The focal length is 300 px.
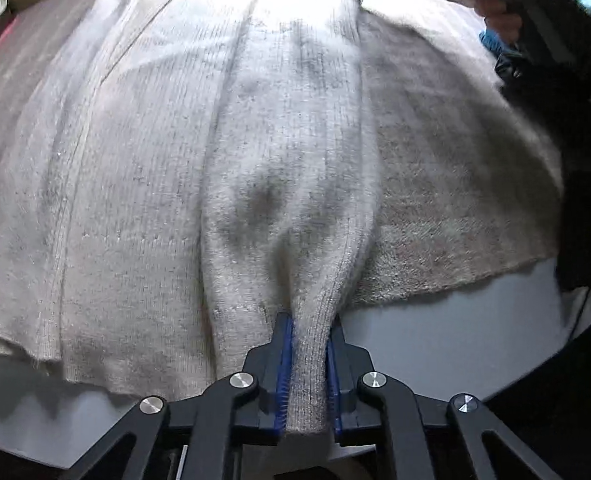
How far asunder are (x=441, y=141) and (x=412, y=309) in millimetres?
115

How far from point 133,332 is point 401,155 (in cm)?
17.6

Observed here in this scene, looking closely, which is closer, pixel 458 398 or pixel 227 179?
pixel 458 398

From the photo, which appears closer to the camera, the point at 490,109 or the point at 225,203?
the point at 225,203

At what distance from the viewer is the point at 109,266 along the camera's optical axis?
0.128m

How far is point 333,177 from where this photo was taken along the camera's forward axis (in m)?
0.131

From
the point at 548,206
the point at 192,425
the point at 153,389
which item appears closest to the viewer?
the point at 192,425

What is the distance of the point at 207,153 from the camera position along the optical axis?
0.151 metres

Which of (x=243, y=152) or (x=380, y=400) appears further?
(x=243, y=152)

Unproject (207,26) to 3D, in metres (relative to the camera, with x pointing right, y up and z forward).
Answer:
(-0.075, 0.175, 0.190)

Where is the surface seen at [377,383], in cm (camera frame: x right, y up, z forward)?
(2.2, -4.0, 7.2)

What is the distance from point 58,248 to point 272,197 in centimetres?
12.6

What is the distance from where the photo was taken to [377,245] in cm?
14.7

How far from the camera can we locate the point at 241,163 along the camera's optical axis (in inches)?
5.39

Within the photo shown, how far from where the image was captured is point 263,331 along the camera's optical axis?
11.3 cm

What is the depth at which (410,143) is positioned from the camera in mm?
170

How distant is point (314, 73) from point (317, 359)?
15.9cm

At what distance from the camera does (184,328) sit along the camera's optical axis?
0.407ft

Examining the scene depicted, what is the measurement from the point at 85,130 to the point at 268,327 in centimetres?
17.1

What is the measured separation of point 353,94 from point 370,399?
157 millimetres

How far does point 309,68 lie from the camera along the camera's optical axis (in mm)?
165

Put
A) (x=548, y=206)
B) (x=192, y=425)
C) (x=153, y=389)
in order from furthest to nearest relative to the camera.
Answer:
(x=548, y=206), (x=153, y=389), (x=192, y=425)

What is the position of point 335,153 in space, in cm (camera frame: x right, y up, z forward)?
(1.9, 4.1, 13.7)
